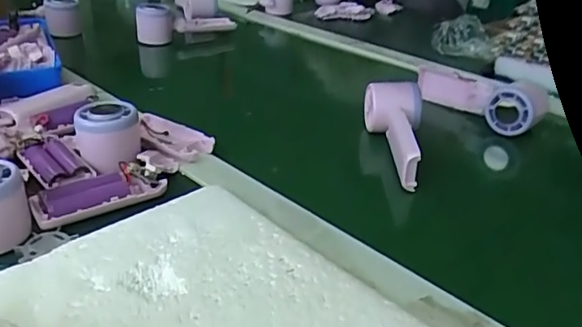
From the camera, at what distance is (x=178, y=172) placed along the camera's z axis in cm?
50.3

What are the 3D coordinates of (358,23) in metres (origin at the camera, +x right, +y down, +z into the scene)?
(0.132, -0.276, 1.056)

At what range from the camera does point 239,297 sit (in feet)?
1.15

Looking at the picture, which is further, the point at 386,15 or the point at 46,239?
the point at 386,15

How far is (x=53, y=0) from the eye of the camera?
2.700ft

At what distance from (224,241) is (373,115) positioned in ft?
0.88

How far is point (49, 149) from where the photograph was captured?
499 millimetres

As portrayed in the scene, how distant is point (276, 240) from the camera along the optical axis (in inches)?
15.73

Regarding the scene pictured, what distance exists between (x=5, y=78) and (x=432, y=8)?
3.005 feet

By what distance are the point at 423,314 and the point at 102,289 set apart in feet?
0.70

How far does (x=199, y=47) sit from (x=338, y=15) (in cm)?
27.8

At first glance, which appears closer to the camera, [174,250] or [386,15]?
[174,250]

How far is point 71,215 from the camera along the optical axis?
417 millimetres

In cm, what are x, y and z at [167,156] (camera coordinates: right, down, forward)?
(-12.0, -0.7, 51.8)

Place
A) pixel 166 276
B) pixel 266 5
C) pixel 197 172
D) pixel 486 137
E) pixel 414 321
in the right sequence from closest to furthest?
pixel 414 321 < pixel 166 276 < pixel 197 172 < pixel 486 137 < pixel 266 5

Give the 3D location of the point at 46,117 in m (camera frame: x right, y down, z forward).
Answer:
(-0.245, -0.046, 0.539)

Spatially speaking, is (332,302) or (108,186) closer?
(332,302)

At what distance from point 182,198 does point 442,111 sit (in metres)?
0.37

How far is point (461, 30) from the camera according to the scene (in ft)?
2.87

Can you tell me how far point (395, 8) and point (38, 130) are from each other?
775mm

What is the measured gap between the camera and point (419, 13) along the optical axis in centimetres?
120.4

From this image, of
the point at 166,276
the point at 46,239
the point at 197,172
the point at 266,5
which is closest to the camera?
the point at 166,276

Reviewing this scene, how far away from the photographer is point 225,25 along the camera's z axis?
928 mm
